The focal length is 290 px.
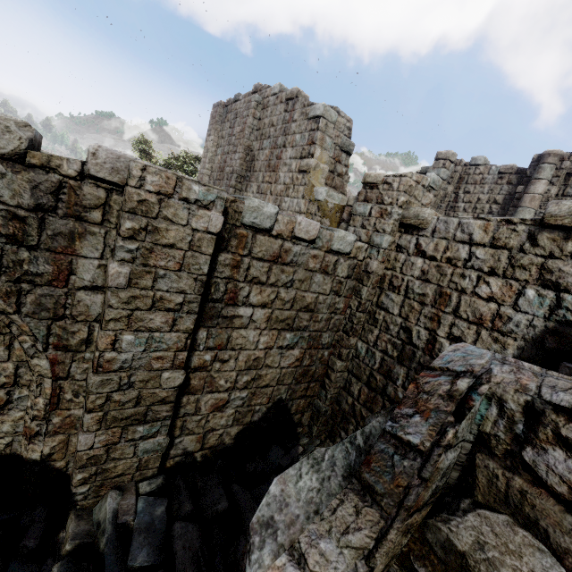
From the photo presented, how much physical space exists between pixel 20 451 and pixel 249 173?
1221cm

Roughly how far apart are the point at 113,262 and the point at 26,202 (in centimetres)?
111

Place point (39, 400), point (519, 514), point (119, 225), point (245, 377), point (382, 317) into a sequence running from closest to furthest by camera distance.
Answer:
point (519, 514) → point (119, 225) → point (39, 400) → point (245, 377) → point (382, 317)

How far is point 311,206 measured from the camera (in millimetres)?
9594

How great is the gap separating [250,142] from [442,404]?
14.6m

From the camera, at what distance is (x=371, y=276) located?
692cm

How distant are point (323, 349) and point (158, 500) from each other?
4460 millimetres

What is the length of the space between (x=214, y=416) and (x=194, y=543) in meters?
2.05

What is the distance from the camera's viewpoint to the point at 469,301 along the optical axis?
17.9ft

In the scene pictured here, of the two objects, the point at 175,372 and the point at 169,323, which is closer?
the point at 169,323

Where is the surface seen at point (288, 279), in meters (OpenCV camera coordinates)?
(0.05, -0.14, 5.94)

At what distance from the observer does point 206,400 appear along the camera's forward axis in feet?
18.9

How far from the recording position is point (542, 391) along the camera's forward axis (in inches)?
41.8

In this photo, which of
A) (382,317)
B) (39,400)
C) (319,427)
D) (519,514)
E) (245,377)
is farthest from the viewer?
(319,427)

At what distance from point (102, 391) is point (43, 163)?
3102mm

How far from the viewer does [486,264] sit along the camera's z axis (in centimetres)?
530

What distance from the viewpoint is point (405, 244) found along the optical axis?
668 cm

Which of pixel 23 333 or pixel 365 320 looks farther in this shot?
pixel 365 320

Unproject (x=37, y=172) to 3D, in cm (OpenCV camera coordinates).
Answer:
(-292, -134, 337)

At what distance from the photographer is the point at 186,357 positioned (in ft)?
15.9

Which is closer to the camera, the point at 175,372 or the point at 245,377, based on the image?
the point at 175,372

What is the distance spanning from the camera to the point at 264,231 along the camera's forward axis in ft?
17.3

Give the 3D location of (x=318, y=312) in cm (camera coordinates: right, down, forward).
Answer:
(77, 62, 676)
